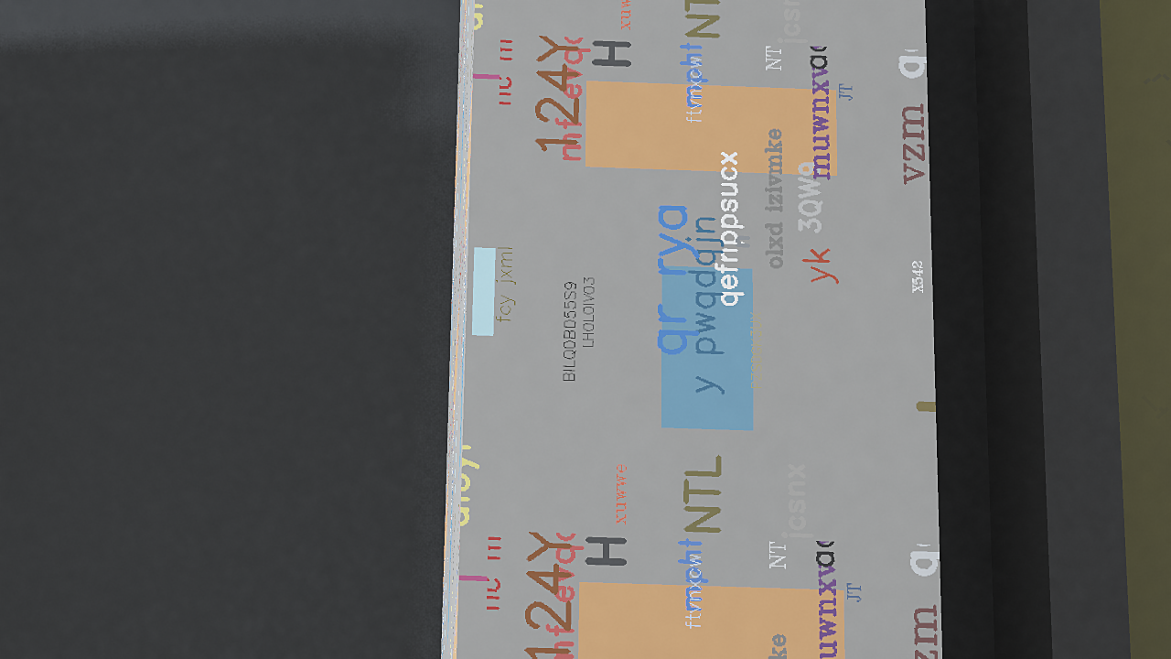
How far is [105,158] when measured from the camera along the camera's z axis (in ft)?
2.258

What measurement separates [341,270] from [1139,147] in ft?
0.497

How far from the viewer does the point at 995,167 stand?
663mm

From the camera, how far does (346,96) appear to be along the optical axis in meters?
0.694

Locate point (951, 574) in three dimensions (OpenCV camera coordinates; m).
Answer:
(0.065, 0.043, 0.658)

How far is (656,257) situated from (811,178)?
0.079 ft

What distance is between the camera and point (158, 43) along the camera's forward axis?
69.8 cm

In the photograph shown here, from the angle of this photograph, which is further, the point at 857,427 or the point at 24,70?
the point at 24,70

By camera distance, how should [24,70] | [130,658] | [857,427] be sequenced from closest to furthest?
[857,427]
[130,658]
[24,70]

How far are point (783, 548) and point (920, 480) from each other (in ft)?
0.067

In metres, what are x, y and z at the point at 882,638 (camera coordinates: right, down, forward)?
(0.038, 0.039, 0.469)

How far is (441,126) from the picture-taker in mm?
692

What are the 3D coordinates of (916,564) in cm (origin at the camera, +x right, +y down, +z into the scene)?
(4.2, 3.0, 47.3)

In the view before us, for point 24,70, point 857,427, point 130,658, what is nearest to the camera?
point 857,427

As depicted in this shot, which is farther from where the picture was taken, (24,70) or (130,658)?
(24,70)

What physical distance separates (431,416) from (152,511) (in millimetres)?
53

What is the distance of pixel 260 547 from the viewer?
25.92 inches

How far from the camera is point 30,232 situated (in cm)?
68.2

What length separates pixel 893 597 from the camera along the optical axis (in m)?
0.471

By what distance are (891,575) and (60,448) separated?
0.771 feet

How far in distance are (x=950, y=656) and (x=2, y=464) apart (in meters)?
0.173

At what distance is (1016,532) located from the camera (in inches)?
24.57

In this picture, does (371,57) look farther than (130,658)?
Yes
